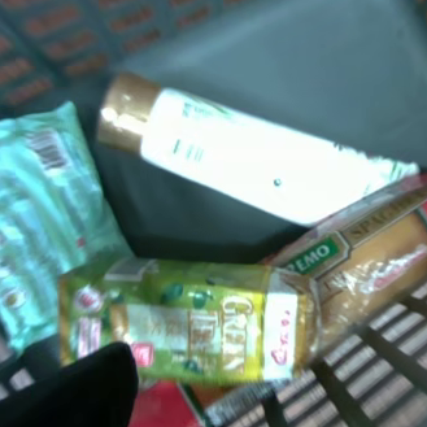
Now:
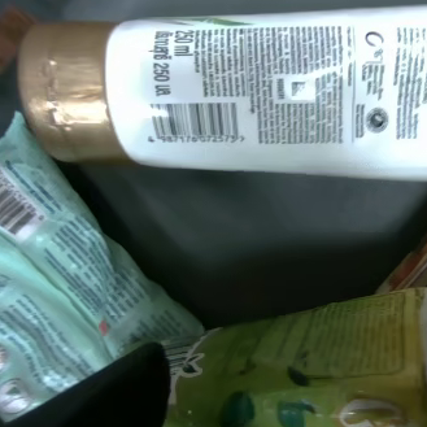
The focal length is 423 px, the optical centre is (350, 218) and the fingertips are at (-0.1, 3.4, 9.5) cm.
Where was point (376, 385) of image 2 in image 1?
[244, 293]
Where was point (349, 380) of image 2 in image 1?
[233, 288]
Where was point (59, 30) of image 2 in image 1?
[134, 80]
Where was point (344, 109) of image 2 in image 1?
[265, 172]
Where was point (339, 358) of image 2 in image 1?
[230, 280]
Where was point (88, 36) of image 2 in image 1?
[149, 91]
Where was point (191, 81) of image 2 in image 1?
[194, 133]
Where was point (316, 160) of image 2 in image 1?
[241, 192]
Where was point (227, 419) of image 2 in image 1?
[166, 293]
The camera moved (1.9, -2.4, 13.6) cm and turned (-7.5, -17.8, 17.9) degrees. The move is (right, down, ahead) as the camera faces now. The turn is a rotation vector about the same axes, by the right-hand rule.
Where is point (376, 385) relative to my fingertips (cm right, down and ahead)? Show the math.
In image 1: (244, 293)
Lens distortion: small
With the camera's turn undone = (244, 293) rotated by (7.5, 17.8, -17.9) degrees = (395, 244)
Disparity in y = 244 − 385 = -141 px
Pixels from centre = 244 − 218 = 26 px
Depth = (focal length × move down − pixels from centre × move ahead) ÷ disparity = (423 × (-2.4) − 26 × 13.6) ÷ (-141) = (-1015.2 − 353.6) ÷ (-141) = -1368.8 ÷ (-141) = 9.7 cm
Right of the camera = (x − centre x) × depth ÷ focal length = (376 − 350) × 9.7 ÷ 423 = 0.6 cm
Down from the camera = (y − centre y) × depth ÷ focal length = (385 − 218) × 9.7 ÷ 423 = 3.8 cm
Offset = (right, down, depth) − fingertips = (0.6, 3.8, 9.7) − (-0.1, 3.4, 9.5) = (0.7, 0.4, 0.2) cm
If I closed now, would that point be between the fingertips? yes
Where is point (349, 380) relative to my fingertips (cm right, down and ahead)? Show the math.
In image 1: (233, 288)
Lens distortion: small
With the camera's turn undone = (233, 288) rotated by (7.5, 17.8, -17.9) degrees = (383, 242)
Disparity in y = 242 − 380 = -138 px
Pixels from centre = 242 − 218 = 24 px
Depth = (focal length × move down − pixels from centre × move ahead) ÷ disparity = (423 × (-2.4) − 24 × 13.6) ÷ (-138) = (-1015.2 − 326.4) ÷ (-138) = -1341.6 ÷ (-138) = 9.7 cm
Right of the camera = (x − centre x) × depth ÷ focal length = (349 − 350) × 9.7 ÷ 423 = 0.0 cm
Down from the camera = (y − centre y) × depth ÷ focal length = (380 − 218) × 9.7 ÷ 423 = 3.7 cm
Offset = (right, down, depth) − fingertips = (0.0, 3.7, 9.7) − (-0.1, 3.4, 9.5) = (0.1, 0.3, 0.2) cm
If I closed now, would that point be between the fingertips? yes
